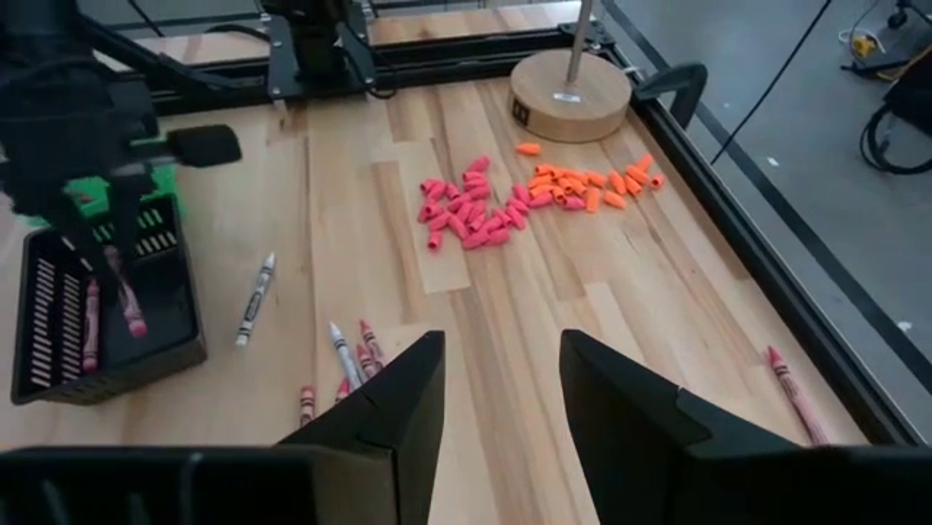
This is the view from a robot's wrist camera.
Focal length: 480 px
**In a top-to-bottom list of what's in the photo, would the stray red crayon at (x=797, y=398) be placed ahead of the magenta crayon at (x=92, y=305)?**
no

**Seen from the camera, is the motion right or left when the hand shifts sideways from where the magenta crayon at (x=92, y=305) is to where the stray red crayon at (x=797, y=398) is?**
right

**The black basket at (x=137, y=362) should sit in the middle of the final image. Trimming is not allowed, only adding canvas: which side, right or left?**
left

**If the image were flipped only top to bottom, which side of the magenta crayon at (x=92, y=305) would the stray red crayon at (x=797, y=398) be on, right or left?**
right

